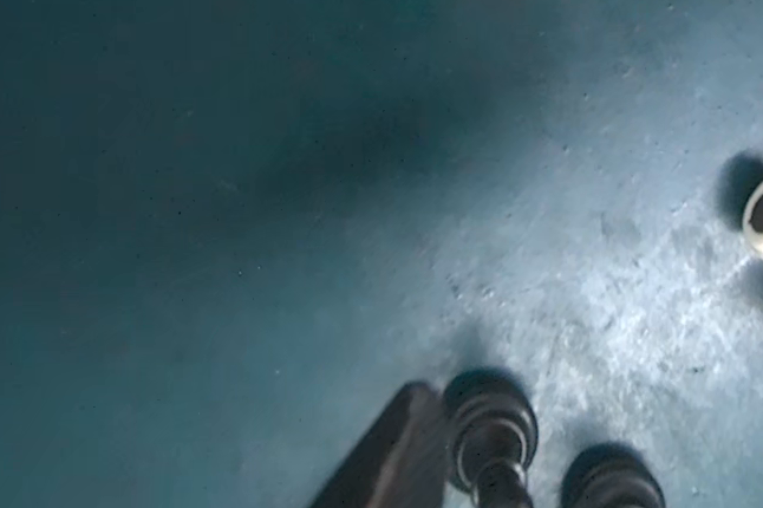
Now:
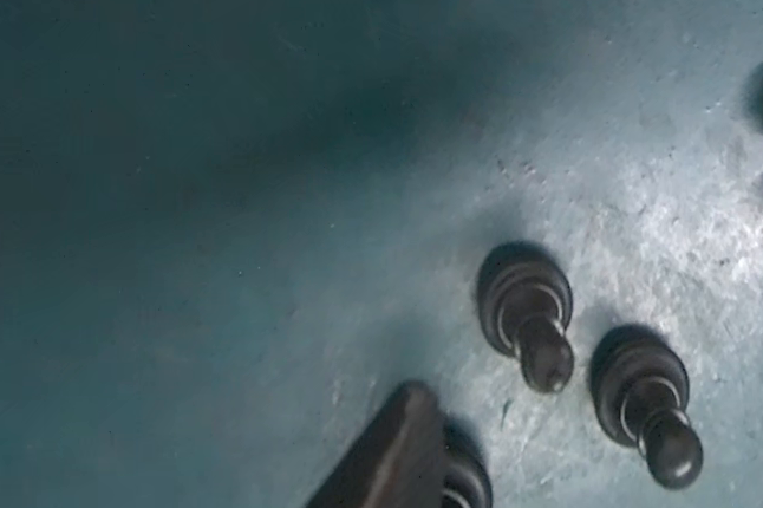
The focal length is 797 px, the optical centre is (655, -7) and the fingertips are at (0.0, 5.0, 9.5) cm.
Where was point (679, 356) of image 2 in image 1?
[655, 474]
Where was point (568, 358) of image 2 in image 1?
out of view
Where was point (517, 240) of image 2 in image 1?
[478, 367]
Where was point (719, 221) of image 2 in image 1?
[691, 327]
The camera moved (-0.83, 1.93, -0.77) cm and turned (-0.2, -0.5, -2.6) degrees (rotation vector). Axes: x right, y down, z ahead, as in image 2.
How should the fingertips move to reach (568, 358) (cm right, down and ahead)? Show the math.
Match in image 1: out of view, so can't triangulate
Depth by eye ≈ 14.0 cm
Right of the camera ≈ -1.5 cm
Down from the camera ≈ 6.0 cm
Offset = (right, down, depth) - fingertips = (-1.5, 6.0, 14.0) - (0.0, 5.0, 9.5) = (-1.5, 1.0, 4.5) cm
If I closed now, would that point be between the fingertips? no
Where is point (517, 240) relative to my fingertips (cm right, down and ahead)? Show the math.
Match in image 1: (478, 367)
Lens distortion: small
With the camera's turn undone = (478, 367) rotated by (0.2, 0.5, 2.6) degrees = (469, 355)
Parallax in y = 355 - 240 = 115 px
Pixels from centre = 355 - (-7) = 362 px
Depth = (focal length × move down - pixels from centre × move ahead) / parallax = (797 × 1.93 - 362 × (-0.77)) / 115 = (1538.21 - (-278.74)) / 115 = 1816.95 / 115 = 15.8 cm
Right of the camera ≈ -2.7 cm
Down from the camera ≈ 4.6 cm
Offset = (right, down, depth) - fingertips = (-2.7, 4.6, 15.8) - (0.0, 5.0, 9.5) = (-2.7, -0.4, 6.3) cm
If I closed now, would that point be between the fingertips? no
